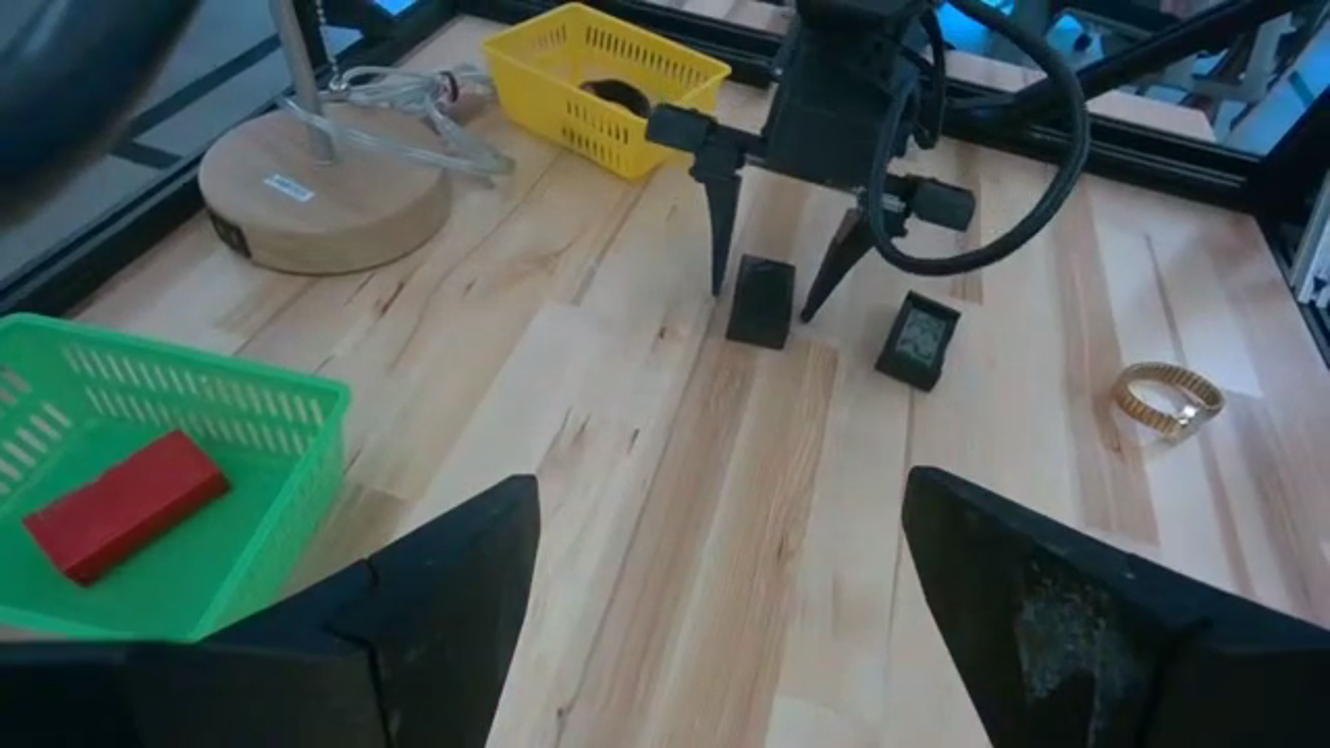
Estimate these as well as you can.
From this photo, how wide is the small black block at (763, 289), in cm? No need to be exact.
The small black block at (763, 289): about 3 cm.

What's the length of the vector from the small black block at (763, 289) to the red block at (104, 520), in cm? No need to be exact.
It's about 34 cm.

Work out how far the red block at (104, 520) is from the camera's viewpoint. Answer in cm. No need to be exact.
Close to 27 cm.

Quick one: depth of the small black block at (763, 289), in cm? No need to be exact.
Roughly 41 cm from the viewpoint.

